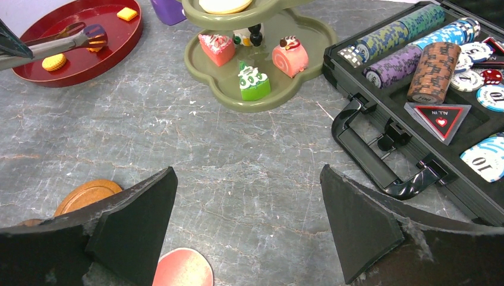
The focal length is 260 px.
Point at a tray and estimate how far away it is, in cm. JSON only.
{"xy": [287, 24], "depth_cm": 50.4}
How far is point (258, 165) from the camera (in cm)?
36.4
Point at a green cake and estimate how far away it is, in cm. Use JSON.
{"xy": [254, 80], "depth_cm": 39.6}
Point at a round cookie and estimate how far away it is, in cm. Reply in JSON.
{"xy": [58, 62], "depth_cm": 54.0}
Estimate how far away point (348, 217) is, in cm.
10.9
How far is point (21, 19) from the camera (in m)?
0.651
